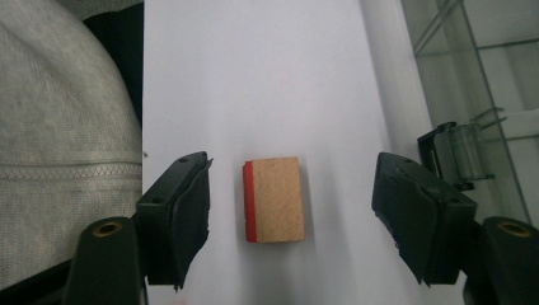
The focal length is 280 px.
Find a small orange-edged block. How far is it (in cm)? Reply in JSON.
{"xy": [272, 183], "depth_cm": 11.9}
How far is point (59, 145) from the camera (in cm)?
17.2
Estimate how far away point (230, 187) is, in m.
0.138
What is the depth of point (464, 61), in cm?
10.0
